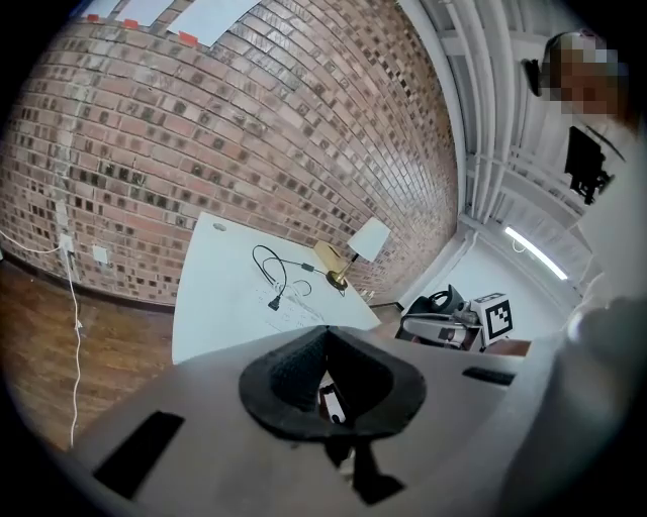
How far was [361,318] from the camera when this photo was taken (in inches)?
25.20

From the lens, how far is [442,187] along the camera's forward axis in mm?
1439

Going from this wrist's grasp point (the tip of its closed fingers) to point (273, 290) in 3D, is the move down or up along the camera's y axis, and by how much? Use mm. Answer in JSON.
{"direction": "down", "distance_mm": 65}

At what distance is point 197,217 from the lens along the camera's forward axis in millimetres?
551

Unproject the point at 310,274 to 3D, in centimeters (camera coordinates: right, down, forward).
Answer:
(-6.4, 9.8, 71.0)

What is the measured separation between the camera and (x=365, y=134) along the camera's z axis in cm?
69.4

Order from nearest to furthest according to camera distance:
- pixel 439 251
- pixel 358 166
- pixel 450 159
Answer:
1. pixel 358 166
2. pixel 450 159
3. pixel 439 251

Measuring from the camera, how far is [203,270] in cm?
34.9

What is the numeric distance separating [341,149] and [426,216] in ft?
4.836

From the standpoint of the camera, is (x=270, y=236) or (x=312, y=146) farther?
(x=270, y=236)

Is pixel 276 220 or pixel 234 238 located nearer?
pixel 234 238

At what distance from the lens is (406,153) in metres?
0.910

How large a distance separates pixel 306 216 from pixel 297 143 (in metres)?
0.381

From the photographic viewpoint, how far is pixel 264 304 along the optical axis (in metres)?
0.397

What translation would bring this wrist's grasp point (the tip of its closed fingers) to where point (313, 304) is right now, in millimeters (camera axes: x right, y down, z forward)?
(-46, 132, 425)

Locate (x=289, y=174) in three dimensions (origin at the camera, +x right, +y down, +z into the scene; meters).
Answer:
(-0.162, -0.371, 0.657)

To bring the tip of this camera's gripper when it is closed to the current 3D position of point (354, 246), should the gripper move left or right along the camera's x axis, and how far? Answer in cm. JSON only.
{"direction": "right", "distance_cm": 12.9}

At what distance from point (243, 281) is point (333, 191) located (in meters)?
0.666

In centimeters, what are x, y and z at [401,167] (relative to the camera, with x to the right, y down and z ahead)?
(56.8, -63.6, 96.5)

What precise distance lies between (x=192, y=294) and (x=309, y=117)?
0.767 m

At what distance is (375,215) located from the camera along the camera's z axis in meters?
1.142

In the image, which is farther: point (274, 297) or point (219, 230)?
point (219, 230)

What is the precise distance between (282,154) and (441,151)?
1.475 meters

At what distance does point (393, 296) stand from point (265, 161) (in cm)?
330.6

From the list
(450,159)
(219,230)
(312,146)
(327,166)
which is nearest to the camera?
(219,230)

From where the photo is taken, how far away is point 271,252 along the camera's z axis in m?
0.649

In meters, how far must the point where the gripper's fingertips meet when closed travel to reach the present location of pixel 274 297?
0.381
